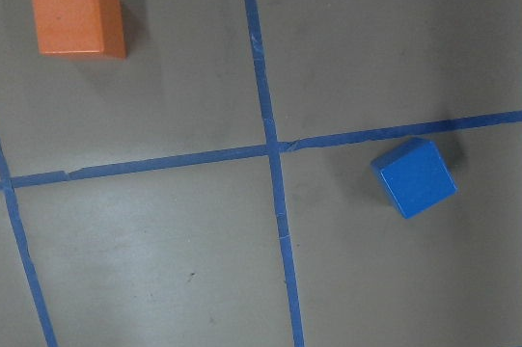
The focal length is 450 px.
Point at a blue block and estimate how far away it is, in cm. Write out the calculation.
Pixel: (412, 173)
Edges: (397, 146), (430, 205)
Apparent size = sqrt((430 - 397)^2 + (205 - 146)^2) = 68 px
True size: about 6.0 cm
Distance = focal length * true size / apparent size = 450 * 6.0 / 68 = 39.7 cm
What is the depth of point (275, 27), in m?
0.38
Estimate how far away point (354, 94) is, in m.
0.40
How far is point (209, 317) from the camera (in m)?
0.45
